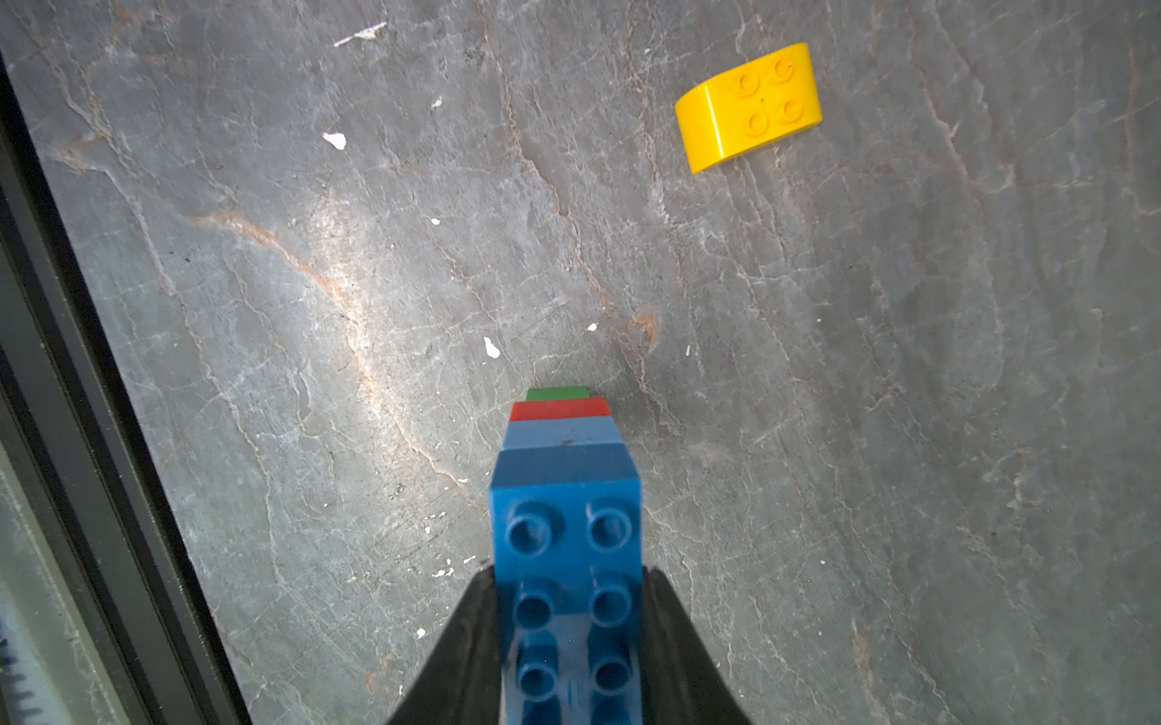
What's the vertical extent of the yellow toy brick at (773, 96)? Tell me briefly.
It's 2.1 cm tall.
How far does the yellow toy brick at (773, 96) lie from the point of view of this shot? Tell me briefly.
It's about 18.0 cm away.
